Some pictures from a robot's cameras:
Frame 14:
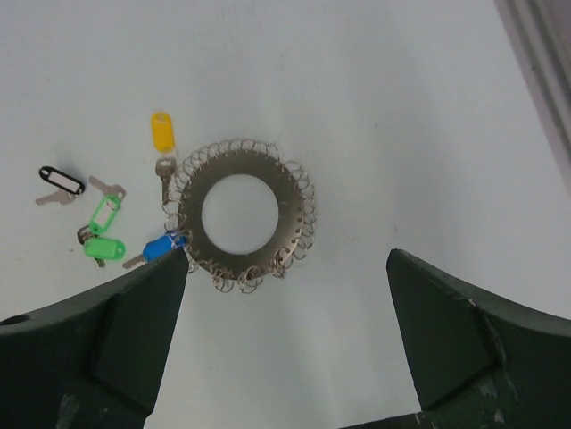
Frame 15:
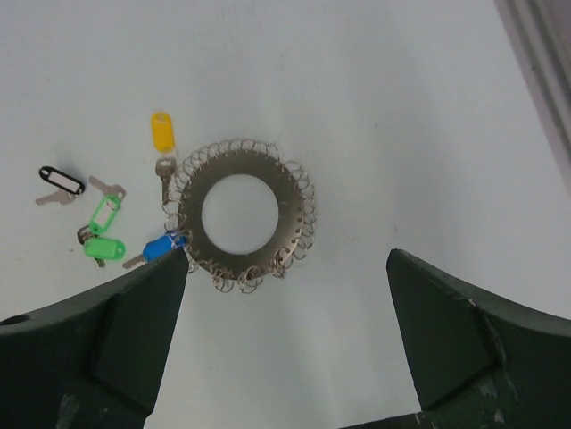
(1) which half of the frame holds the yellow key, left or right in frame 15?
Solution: left
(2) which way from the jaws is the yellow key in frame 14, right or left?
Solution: left
